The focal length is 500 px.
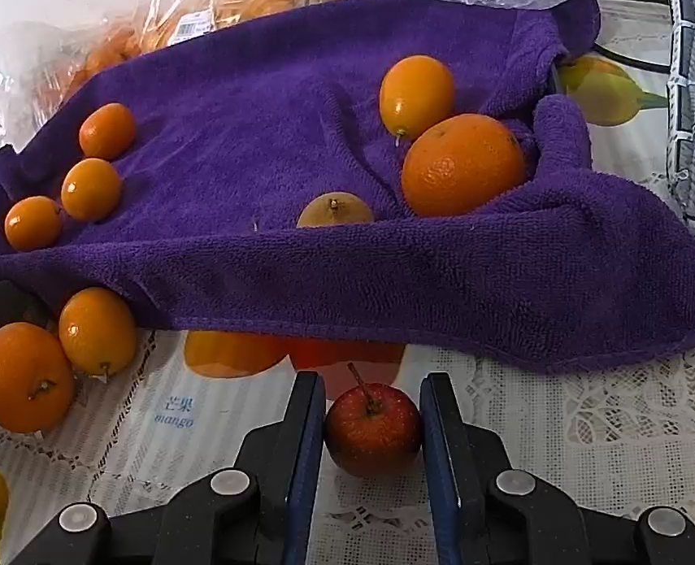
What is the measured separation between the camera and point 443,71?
0.192 metres

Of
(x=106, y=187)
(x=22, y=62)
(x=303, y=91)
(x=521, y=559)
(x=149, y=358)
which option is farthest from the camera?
(x=22, y=62)

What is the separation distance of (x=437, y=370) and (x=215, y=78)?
0.874 feet

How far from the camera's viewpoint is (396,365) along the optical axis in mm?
146

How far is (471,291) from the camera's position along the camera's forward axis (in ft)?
0.410

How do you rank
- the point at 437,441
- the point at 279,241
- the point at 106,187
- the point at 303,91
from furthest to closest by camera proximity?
the point at 303,91, the point at 106,187, the point at 279,241, the point at 437,441

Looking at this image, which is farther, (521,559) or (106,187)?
(106,187)

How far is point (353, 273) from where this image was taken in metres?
0.137

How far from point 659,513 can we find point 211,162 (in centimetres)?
23.8

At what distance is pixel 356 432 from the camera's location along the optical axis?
4.37 inches

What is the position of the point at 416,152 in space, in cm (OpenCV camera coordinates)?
(2.2, -4.2, 15.9)

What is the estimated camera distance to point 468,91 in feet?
0.726

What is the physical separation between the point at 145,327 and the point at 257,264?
0.071 m

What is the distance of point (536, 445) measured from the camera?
11.7 centimetres

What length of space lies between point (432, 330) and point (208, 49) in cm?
27.2

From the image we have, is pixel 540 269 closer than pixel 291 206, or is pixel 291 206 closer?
pixel 540 269

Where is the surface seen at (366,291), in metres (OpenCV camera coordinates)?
(0.005, 0.003, 0.140)

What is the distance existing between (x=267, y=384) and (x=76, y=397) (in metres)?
0.087

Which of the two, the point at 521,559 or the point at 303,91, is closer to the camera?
the point at 521,559

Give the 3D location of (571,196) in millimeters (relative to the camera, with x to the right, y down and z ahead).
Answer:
(54, -21, 112)

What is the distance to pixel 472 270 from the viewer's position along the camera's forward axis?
122 mm

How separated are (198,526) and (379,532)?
60mm

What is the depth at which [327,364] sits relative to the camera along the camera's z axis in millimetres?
154
